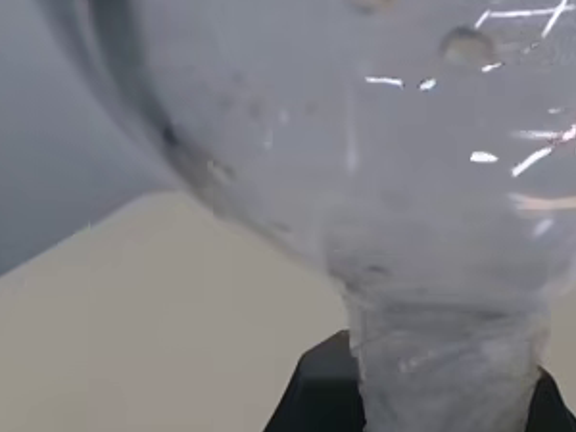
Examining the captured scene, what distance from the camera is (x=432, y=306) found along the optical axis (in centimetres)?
5.5

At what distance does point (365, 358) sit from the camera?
0.065 metres

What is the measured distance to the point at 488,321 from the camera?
5.6 centimetres

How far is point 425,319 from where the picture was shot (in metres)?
0.057

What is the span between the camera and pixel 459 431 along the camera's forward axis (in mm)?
61
